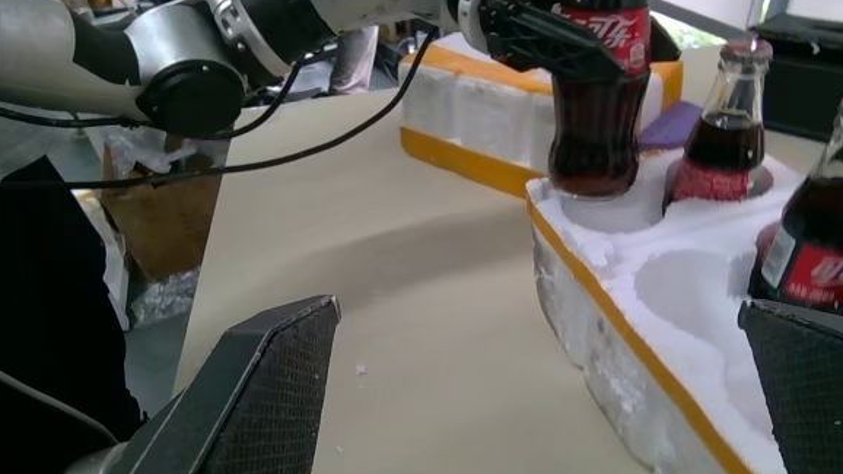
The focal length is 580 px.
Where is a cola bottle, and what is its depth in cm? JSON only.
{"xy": [718, 166], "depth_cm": 35.8}
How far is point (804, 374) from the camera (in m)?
0.083
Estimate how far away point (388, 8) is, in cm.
36.9
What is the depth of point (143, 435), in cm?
6.2
